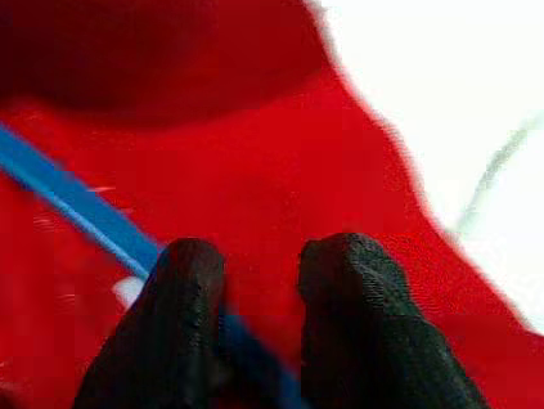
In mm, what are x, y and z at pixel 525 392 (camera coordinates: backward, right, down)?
(-99, 46, 34)

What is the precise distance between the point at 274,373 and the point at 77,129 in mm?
75

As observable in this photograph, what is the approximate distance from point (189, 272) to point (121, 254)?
27 millimetres

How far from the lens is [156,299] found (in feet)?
0.242

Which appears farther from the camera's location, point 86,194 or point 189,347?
point 86,194

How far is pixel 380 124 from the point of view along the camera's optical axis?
169 millimetres

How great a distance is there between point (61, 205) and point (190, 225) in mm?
29

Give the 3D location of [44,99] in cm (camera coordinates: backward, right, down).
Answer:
(-12.3, -5.6, -2.6)

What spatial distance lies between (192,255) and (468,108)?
0.182 meters

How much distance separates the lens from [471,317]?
0.415 ft

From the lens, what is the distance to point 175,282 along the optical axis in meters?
0.077

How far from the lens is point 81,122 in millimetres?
126

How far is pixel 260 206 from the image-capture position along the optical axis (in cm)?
13.0

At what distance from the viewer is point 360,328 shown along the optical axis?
73 mm

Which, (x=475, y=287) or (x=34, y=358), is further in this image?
(x=475, y=287)

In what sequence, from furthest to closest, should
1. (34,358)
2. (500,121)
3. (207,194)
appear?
1. (500,121)
2. (207,194)
3. (34,358)

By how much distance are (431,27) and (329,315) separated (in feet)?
0.649

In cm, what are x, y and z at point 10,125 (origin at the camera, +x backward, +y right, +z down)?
(-11.8, -6.2, -1.9)

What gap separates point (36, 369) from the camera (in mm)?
93

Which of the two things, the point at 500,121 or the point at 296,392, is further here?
the point at 500,121

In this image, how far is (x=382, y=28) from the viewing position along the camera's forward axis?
0.224 metres

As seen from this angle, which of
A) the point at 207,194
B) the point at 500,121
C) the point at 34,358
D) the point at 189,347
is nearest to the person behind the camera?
the point at 189,347
